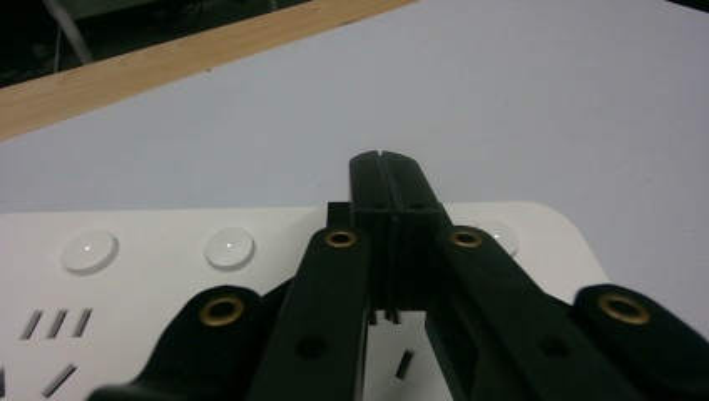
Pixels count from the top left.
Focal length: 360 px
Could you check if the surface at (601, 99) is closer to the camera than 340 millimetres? yep
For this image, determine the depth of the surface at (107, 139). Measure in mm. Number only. 194
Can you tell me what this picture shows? A black gripper with its jaws together reaches over a white object with slots and round buttons, lying on a pale grey surface with a wooden edge behind it.
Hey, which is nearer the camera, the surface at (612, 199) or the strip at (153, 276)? strip at (153, 276)
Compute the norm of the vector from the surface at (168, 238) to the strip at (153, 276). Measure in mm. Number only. 14
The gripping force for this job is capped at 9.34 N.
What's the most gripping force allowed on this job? 9.34 N
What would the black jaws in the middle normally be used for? They are used for gripping and picking things up.
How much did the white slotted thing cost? The photo can't tell me its price.
